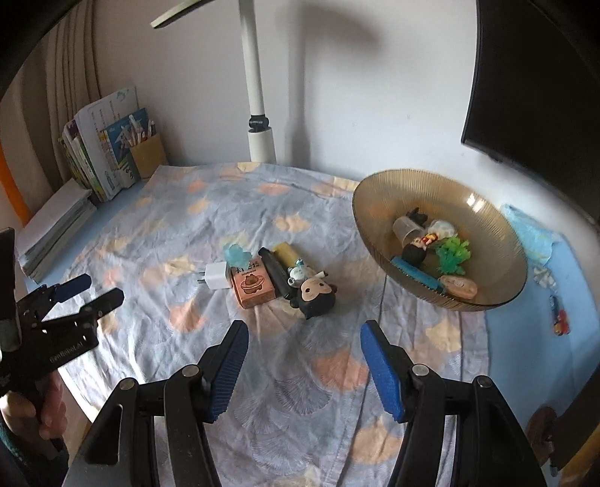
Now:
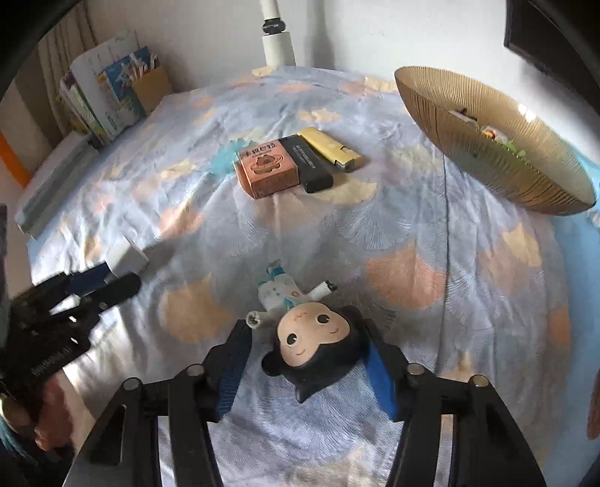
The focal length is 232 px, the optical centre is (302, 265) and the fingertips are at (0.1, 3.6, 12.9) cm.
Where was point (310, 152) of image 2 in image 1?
[283, 273]
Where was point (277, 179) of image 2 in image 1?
[260, 298]
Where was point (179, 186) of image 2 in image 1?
[182, 284]
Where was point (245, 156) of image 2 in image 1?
[236, 272]
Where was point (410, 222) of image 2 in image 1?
[348, 332]
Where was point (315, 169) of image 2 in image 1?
[286, 289]
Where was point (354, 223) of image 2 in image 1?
[309, 333]
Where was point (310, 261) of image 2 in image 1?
[280, 360]
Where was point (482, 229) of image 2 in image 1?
[406, 330]
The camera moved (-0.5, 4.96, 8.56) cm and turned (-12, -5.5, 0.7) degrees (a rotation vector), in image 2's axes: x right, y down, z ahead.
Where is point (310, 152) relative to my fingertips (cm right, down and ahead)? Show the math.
Same point in image 1: (283, 273)
Lens distortion: too large to triangulate
Estimated depth ~ 18.4 cm
Right of the camera ~ 0.7 cm
Down from the camera ~ -9.8 cm
From the fingertips = (right, down, depth) - fingertips = (0.7, -9.8, 18.4) - (0.1, 3.6, 12.9) = (0.6, -13.4, 5.5) cm
Between the fingers? no
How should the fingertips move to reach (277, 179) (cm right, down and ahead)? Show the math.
Same point in image 1: (260, 298)
Lens distortion: too large to triangulate
Estimated depth ~ 16.8 cm
Right of the camera ~ -1.9 cm
Down from the camera ~ -6.6 cm
From the fingertips = (right, down, depth) - fingertips = (-1.9, -6.6, 16.8) - (0.1, 3.6, 12.9) = (-2.0, -10.2, 3.9) cm
Between the fingers? no
